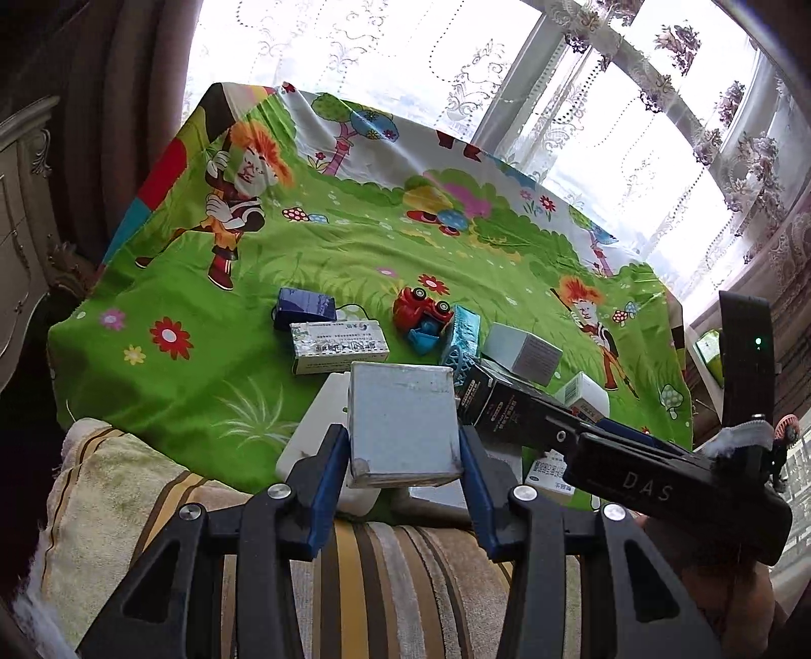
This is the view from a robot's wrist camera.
[request] Give the 3D coordinates of the red toy car relative to the camera origin, in centimetres, with the axis convention x right, y down, z forward.
[reply] 1.9, -3.1, 28.6
